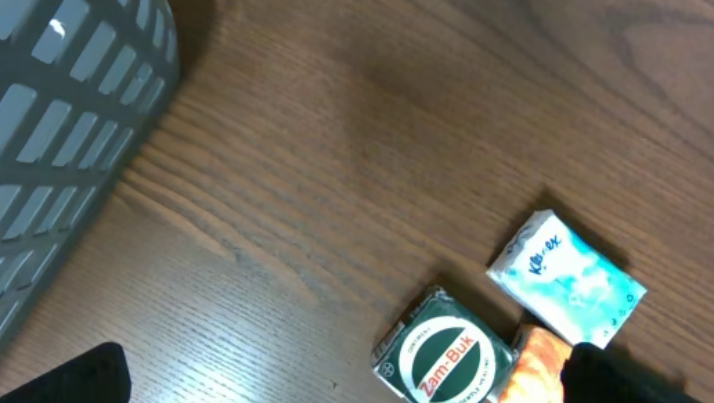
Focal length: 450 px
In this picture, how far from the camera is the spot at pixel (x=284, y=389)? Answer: 11.1 inches
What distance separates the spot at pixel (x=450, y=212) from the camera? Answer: 11.5 inches
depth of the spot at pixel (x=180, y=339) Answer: 11.1 inches
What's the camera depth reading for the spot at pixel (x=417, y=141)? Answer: 11.6 inches
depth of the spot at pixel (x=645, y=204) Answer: 11.8 inches
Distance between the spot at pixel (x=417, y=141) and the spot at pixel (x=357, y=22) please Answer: 3.4 inches
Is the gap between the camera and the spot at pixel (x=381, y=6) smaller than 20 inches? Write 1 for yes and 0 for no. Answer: 1
